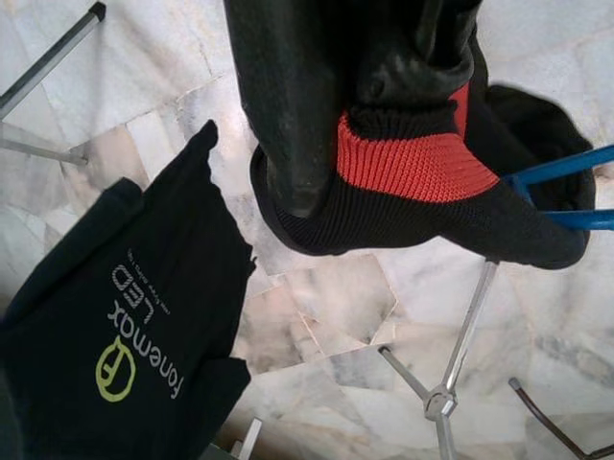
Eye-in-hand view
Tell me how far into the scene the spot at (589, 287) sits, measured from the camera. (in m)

0.915 m

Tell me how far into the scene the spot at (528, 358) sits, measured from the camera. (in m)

1.064 m

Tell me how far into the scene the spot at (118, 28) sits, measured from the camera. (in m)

0.883 m

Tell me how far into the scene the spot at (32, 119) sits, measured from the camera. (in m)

1.084 m

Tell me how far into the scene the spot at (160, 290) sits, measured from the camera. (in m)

0.603 m

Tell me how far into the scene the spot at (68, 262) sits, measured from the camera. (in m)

0.439 m

